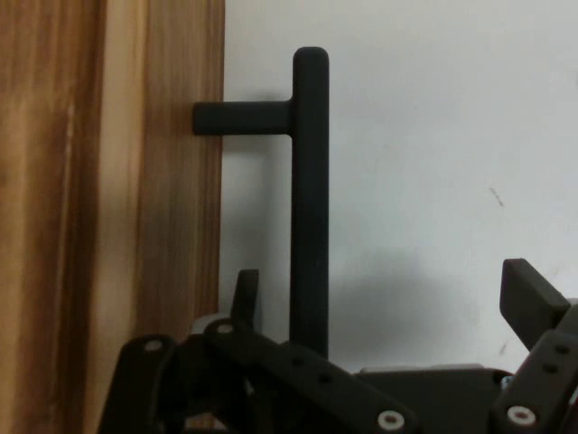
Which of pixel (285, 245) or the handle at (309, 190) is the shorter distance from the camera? handle at (309, 190)
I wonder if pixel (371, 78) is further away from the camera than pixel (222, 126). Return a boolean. True
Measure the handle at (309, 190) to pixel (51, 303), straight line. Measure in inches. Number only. 4.0
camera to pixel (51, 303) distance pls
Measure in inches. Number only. 5.6
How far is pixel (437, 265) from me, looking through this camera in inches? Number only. 10.3
